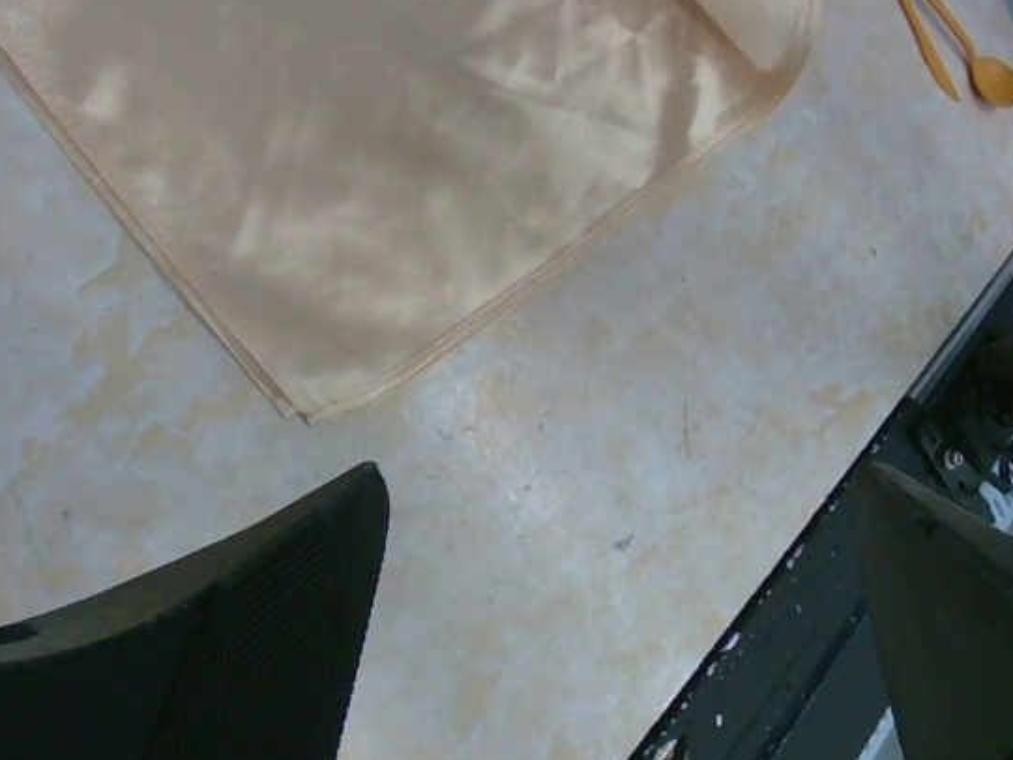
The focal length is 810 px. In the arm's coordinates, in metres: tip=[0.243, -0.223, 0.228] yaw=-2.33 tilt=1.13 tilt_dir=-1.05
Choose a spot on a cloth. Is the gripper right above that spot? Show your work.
Cloth: pixel (366, 113)
Spot straight below the gripper: (346, 509)
Gap right in the picture ~ -0.005 m, ignoring height (the point only appears right of the landing spot because of the viewpoint)
Gap up in the picture ~ 0.169 m
Picture right, in the arm's axes = (cos(yaw), sin(yaw)) = (cos(-2.33), sin(-2.33)) = (-0.688, -0.725)
Picture up, in the arm's axes = (-sin(yaw), cos(yaw)) = (0.725, -0.688)
Move = gap right * picture right + gap up * picture up = -0.005 * (-0.688, -0.725) + 0.169 * (0.725, -0.688) = (0.126, -0.113) m
Target = tip + move = (0.243, -0.223) + (0.126, -0.113) = (0.369, -0.336) m
Length of the move = sqrt(0.126**2 + (-0.113)**2) = 0.169 m
Lined up (within 0.02 m)? 0.169 >= 0.02, so no
